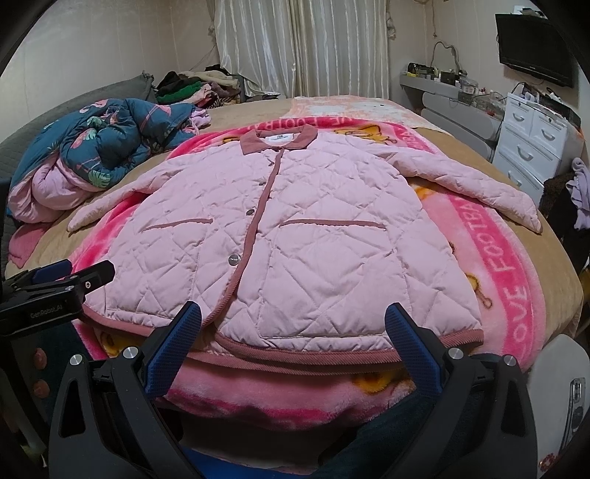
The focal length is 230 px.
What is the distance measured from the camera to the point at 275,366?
0.619 feet

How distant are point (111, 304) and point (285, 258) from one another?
0.25 metres

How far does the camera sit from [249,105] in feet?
4.84

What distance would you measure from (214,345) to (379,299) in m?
0.17

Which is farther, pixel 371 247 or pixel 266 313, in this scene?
pixel 371 247

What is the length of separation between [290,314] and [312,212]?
0.17 metres

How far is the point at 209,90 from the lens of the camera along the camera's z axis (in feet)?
5.80

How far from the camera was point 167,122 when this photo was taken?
31.14 inches

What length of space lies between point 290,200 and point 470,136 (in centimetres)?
171.7

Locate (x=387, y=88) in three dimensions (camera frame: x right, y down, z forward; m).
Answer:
(1.179, -1.930, 2.188)

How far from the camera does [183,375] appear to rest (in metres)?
0.21

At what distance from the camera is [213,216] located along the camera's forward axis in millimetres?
336

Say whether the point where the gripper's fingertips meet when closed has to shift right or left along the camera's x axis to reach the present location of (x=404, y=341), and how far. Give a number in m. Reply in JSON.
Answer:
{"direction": "right", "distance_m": 0.048}

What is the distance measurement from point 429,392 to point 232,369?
0.20 m

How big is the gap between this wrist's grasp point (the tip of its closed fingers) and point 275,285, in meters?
0.10

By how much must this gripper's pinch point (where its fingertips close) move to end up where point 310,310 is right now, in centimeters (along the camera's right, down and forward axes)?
(1.4, 2.6, 6.8)

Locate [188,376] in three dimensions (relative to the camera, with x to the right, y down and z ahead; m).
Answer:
(-0.120, 0.155, 0.205)

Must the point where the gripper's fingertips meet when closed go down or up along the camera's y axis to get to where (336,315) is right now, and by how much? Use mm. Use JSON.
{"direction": "down", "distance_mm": 29}

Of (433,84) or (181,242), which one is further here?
(433,84)

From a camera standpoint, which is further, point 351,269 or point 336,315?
point 351,269

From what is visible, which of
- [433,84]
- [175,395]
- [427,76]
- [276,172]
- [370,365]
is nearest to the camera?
[370,365]

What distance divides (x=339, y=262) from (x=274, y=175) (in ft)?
0.87

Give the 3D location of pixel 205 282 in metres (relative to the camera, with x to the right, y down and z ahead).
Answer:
(-0.100, 0.046, 0.242)

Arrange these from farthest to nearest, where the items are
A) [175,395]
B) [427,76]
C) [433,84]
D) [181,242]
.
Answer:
[427,76] > [433,84] > [181,242] > [175,395]

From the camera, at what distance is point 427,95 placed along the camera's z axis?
5.327 feet

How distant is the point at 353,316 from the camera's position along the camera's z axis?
18.9 cm

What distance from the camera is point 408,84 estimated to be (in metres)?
1.97
